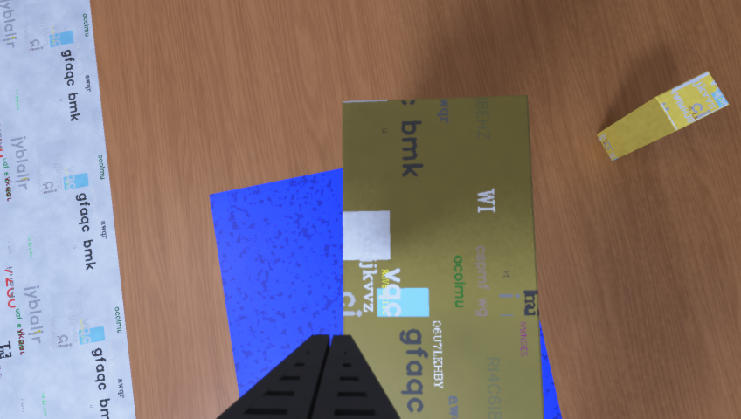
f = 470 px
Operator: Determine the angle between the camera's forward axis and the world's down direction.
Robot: 7 degrees.
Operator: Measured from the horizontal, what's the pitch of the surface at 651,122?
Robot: 90 degrees.
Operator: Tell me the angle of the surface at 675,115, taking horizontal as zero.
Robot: 1 degree.
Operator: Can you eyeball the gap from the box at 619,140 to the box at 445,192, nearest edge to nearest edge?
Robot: 11.7 cm.
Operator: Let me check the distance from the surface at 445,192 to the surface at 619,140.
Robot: 24.1 cm.
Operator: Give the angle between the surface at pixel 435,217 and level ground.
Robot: 0 degrees.
